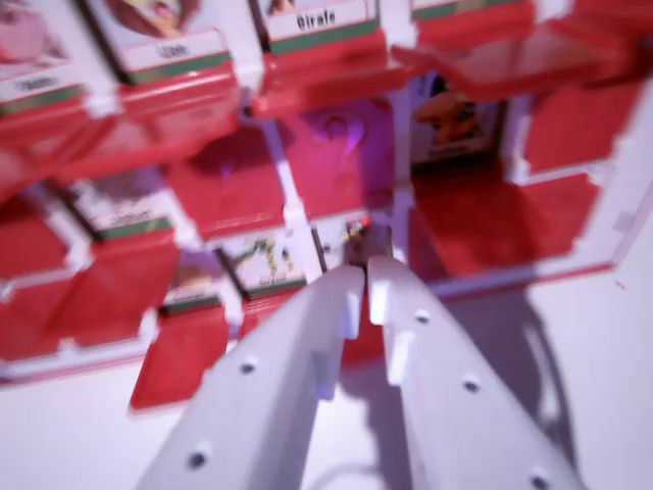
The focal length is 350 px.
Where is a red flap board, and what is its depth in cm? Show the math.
Position in the image: (191, 342)
Edges: (166, 404), (201, 309)
Size in the image = √((201 − 166)² + (404 − 309)²) = 101 px
Physical size ≈ 3.4 cm
Distance from the camera = focal length × physical size ÷ size in the image = 350 × 3.4 ÷ 101 = 11.8 cm
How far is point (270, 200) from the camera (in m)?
0.098
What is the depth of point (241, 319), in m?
0.128
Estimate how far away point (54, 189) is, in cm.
9.2
